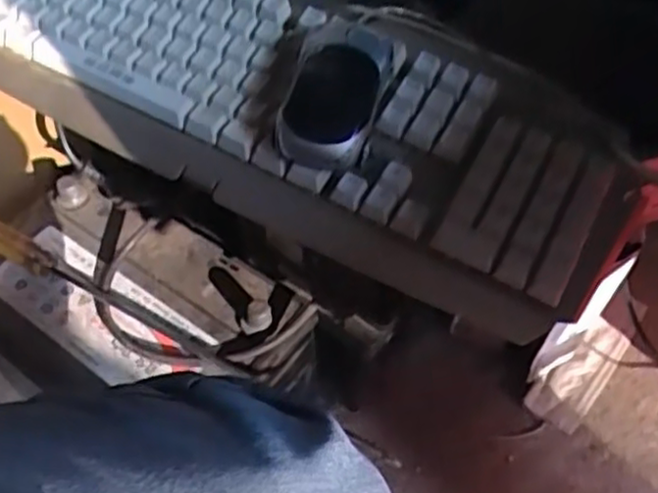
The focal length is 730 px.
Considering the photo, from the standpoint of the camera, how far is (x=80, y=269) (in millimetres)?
584

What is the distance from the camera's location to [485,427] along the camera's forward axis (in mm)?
709

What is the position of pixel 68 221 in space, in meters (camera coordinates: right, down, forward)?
(-0.223, -0.022, 0.615)

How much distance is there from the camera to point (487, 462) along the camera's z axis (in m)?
0.69

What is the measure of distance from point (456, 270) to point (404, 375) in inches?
13.86

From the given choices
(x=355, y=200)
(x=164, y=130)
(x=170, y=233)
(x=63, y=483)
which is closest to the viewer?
(x=63, y=483)

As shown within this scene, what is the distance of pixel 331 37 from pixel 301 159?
3.22 inches

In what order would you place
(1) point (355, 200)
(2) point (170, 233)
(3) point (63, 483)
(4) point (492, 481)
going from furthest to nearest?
(4) point (492, 481) > (2) point (170, 233) > (1) point (355, 200) > (3) point (63, 483)

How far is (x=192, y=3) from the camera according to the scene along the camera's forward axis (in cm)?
51.3

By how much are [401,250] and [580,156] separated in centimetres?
12.0

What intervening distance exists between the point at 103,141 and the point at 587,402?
51.4 cm

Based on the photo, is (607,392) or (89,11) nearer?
(89,11)

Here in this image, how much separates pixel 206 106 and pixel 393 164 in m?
0.13

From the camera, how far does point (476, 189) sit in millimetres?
423

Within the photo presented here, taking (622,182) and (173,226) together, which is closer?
(622,182)

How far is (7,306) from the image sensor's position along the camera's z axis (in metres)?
0.56

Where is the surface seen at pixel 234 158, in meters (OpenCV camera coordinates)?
(-0.058, -0.054, 0.445)

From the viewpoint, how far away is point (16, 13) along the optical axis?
50.5 cm

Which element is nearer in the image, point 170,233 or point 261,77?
point 261,77

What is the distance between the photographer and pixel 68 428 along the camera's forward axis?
0.26 meters

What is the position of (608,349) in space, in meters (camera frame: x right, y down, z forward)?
(0.280, 0.103, 0.749)

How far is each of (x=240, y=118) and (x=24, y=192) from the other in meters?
0.35

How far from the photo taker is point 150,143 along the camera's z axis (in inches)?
18.23
